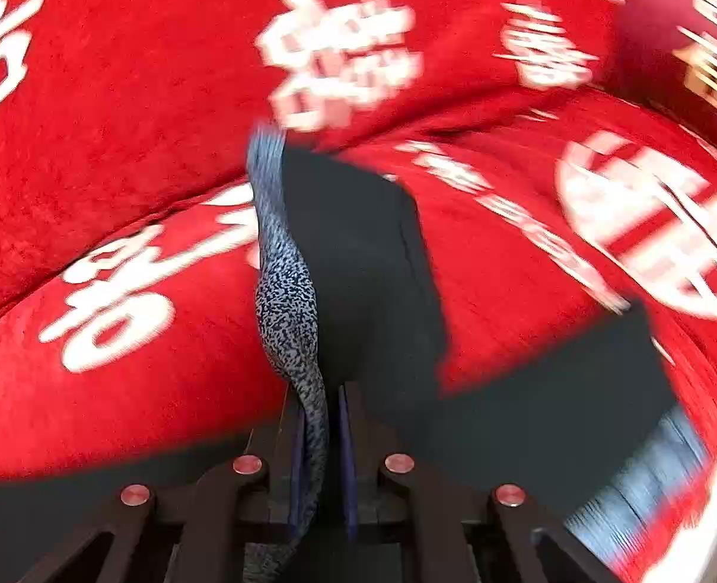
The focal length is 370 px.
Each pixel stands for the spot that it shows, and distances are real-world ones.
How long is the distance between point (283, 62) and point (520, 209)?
0.908 ft

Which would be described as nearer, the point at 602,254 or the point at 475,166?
the point at 602,254

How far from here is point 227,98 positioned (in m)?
0.306

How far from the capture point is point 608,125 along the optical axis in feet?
1.348

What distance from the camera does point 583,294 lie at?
10.23 inches

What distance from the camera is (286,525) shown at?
0.205ft

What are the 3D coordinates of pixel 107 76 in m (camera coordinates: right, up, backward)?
(-0.224, 0.203, -0.233)

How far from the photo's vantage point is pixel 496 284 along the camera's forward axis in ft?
0.888

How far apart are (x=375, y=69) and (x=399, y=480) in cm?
40.3

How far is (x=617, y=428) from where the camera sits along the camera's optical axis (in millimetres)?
177

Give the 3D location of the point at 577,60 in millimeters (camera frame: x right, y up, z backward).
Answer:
(351, 358, -406)

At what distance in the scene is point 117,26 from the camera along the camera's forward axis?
21.1 cm

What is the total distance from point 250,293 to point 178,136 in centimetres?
18.4

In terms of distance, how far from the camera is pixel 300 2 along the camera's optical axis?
27.9 cm

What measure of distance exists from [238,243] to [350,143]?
7.33 inches

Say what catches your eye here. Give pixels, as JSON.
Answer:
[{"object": "grey waistband", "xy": [288, 307]}]

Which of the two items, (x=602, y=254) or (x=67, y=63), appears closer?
(x=67, y=63)
